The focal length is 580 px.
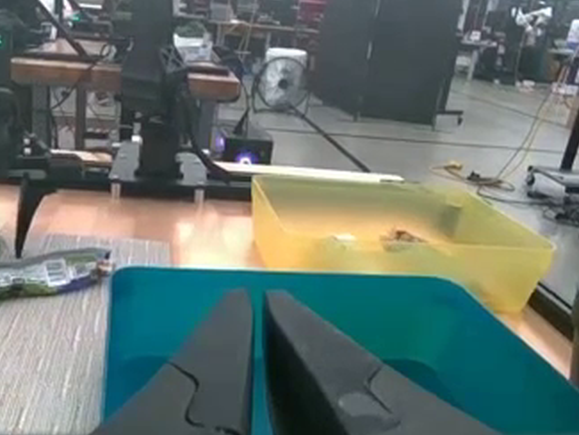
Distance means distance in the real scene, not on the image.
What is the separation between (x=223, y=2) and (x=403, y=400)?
448.1 cm

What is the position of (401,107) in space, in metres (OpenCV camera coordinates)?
(0.877, -0.879, 4.832)

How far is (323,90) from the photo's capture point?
480.6 cm

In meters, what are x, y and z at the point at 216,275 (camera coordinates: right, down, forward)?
(-0.052, 0.040, 0.397)

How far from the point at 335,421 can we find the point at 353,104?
191.92 inches

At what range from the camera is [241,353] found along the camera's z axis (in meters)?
0.075

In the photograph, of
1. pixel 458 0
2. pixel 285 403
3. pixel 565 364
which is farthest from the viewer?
pixel 458 0

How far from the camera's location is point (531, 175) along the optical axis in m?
3.961

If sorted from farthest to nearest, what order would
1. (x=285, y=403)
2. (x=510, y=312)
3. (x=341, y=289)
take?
(x=510, y=312)
(x=341, y=289)
(x=285, y=403)

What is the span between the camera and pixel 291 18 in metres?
4.471

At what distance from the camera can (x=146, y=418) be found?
0.059 meters

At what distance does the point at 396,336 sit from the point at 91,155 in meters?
0.514

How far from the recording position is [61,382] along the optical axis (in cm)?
35.6

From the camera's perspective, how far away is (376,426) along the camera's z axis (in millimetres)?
60

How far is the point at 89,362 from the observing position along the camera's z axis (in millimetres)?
382

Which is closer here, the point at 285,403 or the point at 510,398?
the point at 285,403

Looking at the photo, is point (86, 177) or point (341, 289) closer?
point (341, 289)

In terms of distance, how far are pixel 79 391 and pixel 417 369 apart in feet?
0.800

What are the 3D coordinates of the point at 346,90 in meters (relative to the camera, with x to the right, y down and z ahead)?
(0.439, -1.028, 4.800)

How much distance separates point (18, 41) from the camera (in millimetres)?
484

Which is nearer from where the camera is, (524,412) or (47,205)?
(524,412)

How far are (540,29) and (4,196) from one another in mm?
4758

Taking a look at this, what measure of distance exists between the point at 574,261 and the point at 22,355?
10.831 ft
